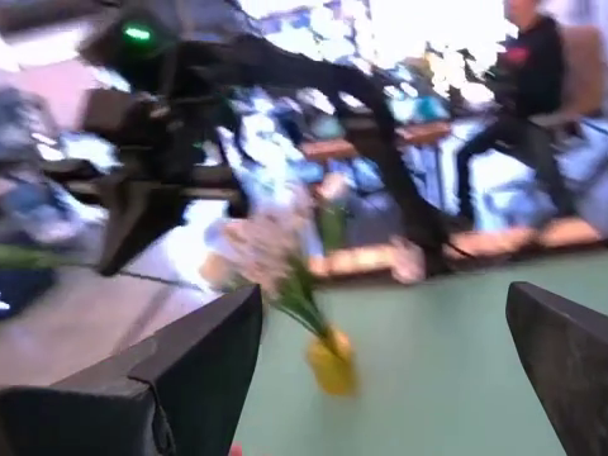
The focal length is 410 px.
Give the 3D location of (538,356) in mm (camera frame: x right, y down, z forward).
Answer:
(53, 29, 86)

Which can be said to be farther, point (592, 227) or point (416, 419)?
point (592, 227)

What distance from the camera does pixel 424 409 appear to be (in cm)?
55.7

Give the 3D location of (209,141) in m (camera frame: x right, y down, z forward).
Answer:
(-0.085, -0.079, 0.386)

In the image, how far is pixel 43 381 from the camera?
2.261 meters

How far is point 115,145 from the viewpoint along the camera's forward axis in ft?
1.140

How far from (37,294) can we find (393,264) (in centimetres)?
321.9

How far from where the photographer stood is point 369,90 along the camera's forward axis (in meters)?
0.569

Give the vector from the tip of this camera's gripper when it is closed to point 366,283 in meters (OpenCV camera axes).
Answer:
(0.115, 0.098, 0.766)

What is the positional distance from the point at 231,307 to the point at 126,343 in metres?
2.590

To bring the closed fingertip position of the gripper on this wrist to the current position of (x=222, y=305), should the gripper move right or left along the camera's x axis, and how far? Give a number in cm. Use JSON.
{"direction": "left", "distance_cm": 3.9}

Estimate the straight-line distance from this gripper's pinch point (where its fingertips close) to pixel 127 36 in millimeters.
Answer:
342

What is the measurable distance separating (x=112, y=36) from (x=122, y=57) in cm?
1.7

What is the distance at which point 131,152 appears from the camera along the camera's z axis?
1.172 ft

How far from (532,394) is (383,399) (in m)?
0.208

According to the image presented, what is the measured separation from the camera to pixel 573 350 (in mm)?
74

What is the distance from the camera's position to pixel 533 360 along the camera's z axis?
0.289 ft

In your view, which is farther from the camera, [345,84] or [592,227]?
[592,227]

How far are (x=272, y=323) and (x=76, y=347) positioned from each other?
2.129 meters

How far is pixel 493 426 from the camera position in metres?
0.507

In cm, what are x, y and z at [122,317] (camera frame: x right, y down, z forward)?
(-112.4, 55.9, 268.0)

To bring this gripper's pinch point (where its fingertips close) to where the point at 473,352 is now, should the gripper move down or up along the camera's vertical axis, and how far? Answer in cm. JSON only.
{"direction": "down", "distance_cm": 17.8}

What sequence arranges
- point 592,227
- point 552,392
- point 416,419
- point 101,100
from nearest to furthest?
point 552,392 → point 101,100 → point 416,419 → point 592,227

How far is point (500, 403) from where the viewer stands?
0.532 metres

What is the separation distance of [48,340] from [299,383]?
2.532m

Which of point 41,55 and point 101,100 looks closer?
point 101,100

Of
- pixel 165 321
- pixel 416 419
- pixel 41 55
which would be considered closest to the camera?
pixel 416 419
